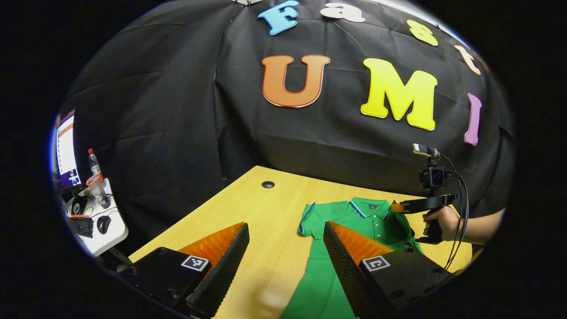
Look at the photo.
Is the spot at (211,73) farther from the camera than the spot at (407,117)? Write 1 for yes and 0 for no. -> 1
Now determine: the spot at (419,161) or the spot at (250,53), which is farther from the camera? -> the spot at (250,53)
I'd like the distance from the camera to the spot at (315,157). (in centimeters) -> 63.8 cm
Distance from the spot at (301,161) to the spot at (366,142)? (in centimeters) -> 28.8 cm
Between the spot at (366,142) and the spot at (301,161), what's closest to the camera? -> the spot at (366,142)
Not the pixel distance, the real one: how far is the spot at (315,157) from the spot at (250,53)? (in centimeters) -> 63.3 cm
In the actual world, the spot at (211,73) is how far from the spot at (419,161)? (in centimeters) -> 102.4 cm
